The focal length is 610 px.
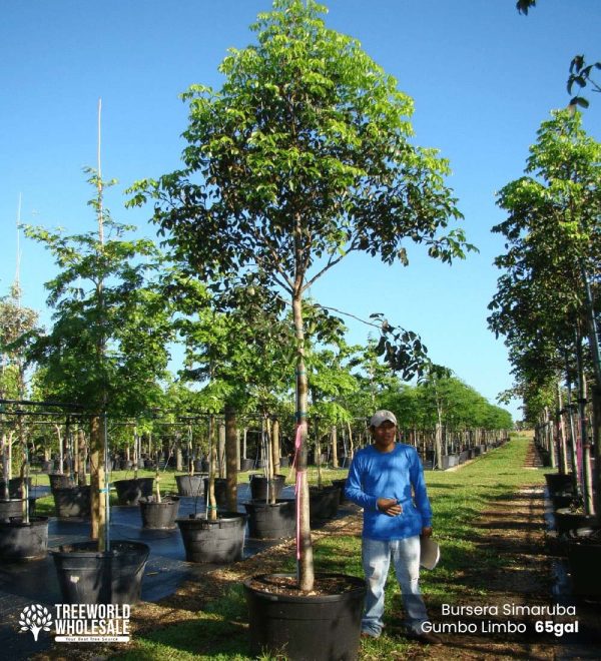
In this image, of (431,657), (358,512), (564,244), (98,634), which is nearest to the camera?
(431,657)

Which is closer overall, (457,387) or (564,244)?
(564,244)

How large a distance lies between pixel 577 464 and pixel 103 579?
9259mm

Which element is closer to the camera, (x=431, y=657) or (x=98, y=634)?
(x=431, y=657)

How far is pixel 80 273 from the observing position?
24.9 ft

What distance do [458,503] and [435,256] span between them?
993cm

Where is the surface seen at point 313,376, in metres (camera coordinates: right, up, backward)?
(0.23, -0.82, -10.98)

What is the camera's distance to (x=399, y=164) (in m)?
4.92

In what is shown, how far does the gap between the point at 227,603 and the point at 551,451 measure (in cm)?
2644

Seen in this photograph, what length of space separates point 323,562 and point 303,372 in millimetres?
4146

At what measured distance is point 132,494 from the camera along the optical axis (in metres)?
16.0

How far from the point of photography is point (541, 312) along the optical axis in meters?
8.24

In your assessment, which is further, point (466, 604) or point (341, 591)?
point (466, 604)

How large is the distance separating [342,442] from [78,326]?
4040cm

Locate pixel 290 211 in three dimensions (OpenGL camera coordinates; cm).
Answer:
(-8, 96, -491)

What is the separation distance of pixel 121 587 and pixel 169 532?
5.92m

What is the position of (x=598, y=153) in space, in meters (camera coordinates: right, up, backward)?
(3.55, 2.10, -7.23)

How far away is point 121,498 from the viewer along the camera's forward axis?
634 inches

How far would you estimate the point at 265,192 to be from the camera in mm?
4242

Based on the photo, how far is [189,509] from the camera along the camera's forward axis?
1580 centimetres

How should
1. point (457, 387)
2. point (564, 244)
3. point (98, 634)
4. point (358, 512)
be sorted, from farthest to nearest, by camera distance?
point (457, 387) > point (358, 512) > point (564, 244) > point (98, 634)

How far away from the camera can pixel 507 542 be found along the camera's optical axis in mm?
8938

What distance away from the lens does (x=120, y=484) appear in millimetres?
16266
